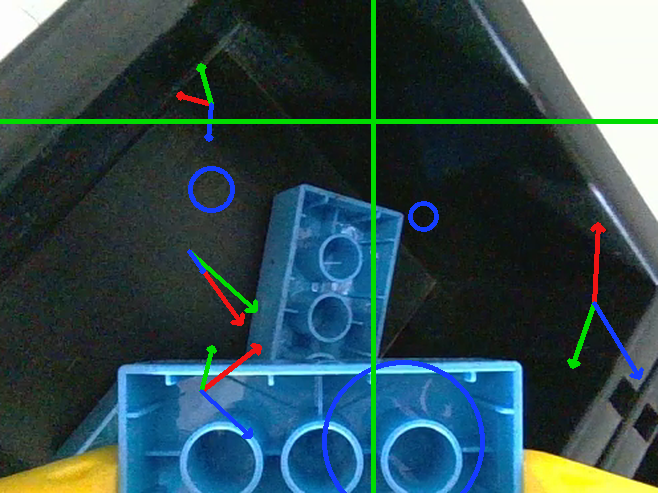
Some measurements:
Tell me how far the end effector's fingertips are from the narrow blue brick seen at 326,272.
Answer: 6.1 centimeters.
